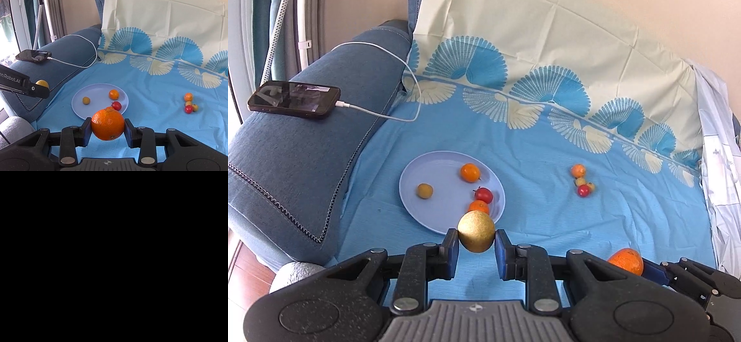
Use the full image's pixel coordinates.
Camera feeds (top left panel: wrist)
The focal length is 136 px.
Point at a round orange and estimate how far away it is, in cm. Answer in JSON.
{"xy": [107, 124], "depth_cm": 11.3}
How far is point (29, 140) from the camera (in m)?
0.073
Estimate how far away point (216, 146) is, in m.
0.277
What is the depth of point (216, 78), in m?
0.524
